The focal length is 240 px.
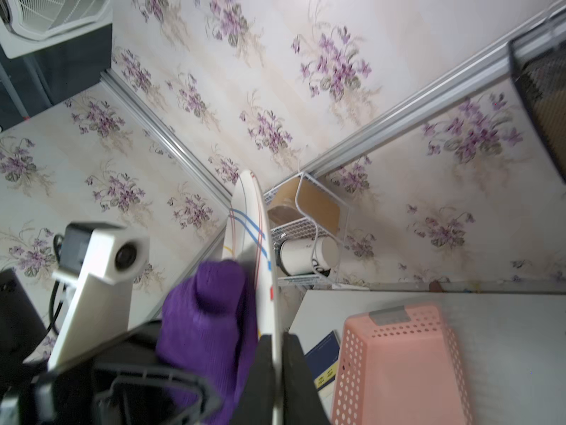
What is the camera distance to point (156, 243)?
0.690 meters

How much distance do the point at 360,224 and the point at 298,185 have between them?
0.217 m

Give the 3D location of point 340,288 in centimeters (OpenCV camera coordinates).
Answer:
(19.2, 23.9, 80.9)

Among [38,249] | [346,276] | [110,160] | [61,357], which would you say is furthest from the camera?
[346,276]

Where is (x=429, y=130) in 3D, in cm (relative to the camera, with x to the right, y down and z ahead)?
(24.7, -13.0, 41.1)

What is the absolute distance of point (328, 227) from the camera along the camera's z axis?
1.687 feet

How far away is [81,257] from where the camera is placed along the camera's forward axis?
15.1cm

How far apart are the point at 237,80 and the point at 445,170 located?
0.444 m

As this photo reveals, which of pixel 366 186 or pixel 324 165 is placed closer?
pixel 324 165

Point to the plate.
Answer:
(256, 221)

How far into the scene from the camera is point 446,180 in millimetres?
446

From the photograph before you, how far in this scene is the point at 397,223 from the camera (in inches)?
22.02

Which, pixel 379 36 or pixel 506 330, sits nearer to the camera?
pixel 379 36

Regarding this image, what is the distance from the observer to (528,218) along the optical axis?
0.417 metres

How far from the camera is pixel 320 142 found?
1.715ft

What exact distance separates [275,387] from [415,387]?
1.686ft

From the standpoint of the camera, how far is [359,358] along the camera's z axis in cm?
53.7

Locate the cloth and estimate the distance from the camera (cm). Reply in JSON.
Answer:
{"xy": [204, 312], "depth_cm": 12.9}

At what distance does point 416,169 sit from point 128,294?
0.487m
